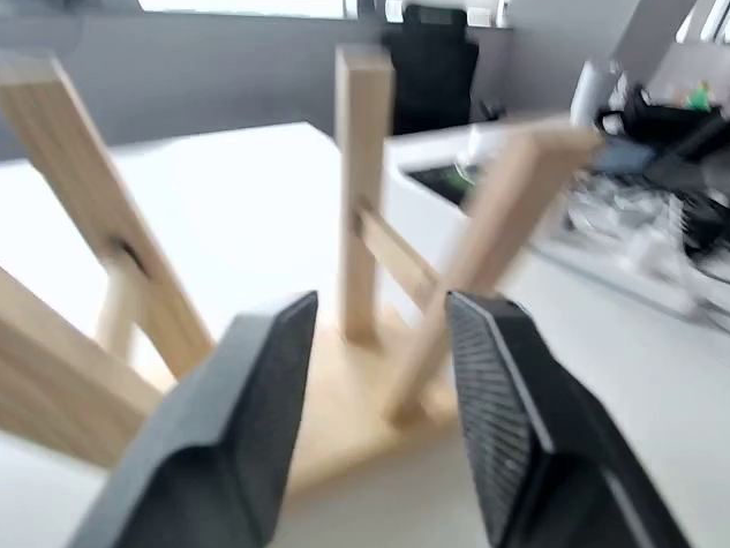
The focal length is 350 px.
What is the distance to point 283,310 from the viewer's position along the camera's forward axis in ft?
0.254

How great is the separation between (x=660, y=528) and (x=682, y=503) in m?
0.304

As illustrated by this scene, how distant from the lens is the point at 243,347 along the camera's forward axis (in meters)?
0.066

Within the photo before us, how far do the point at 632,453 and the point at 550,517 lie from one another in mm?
17

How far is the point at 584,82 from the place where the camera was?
3.560 feet

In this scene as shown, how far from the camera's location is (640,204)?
59.0 cm

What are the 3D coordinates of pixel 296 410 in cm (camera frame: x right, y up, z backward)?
(-1.6, -3.3, -8.3)

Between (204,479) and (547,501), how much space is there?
55mm

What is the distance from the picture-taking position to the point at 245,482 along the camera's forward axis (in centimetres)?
5.9

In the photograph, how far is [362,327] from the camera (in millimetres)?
314

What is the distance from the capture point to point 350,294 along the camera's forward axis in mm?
284

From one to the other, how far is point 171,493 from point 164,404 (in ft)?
0.046

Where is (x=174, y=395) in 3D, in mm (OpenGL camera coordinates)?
(-33, -21, -60)

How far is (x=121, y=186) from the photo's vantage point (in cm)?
15.7

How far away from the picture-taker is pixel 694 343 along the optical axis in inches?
14.42

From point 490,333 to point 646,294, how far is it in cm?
47.4

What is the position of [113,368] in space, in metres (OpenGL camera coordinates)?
(-0.083, -0.031, -0.117)
